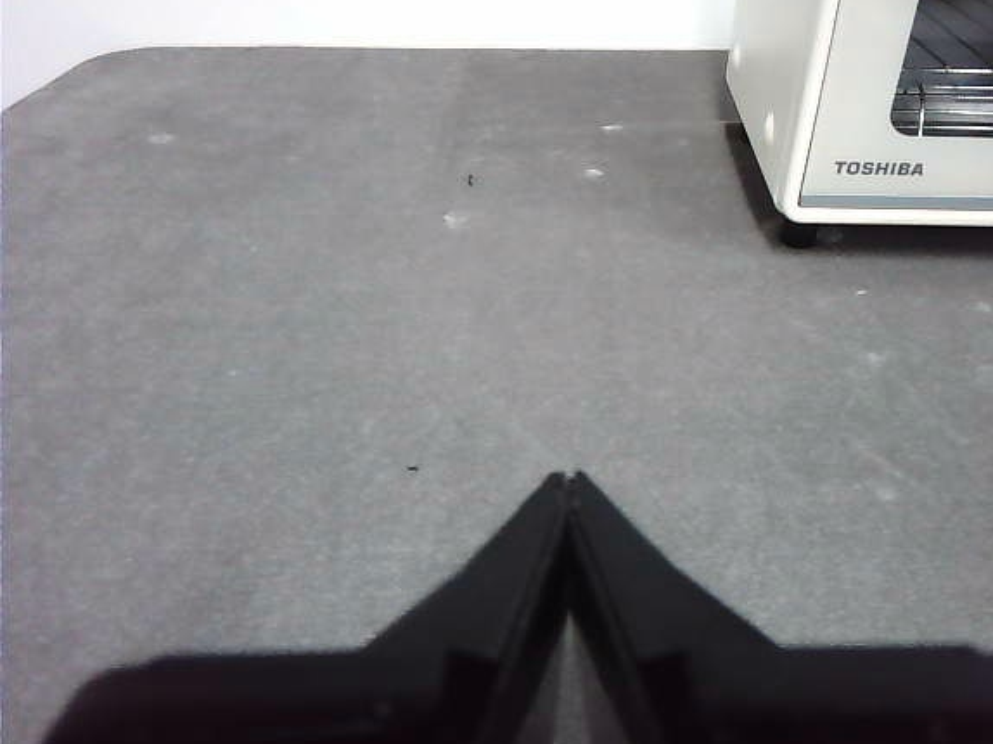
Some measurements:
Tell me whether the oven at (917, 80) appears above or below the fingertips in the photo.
above
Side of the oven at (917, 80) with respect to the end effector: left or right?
right
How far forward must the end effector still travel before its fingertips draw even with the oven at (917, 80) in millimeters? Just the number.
259
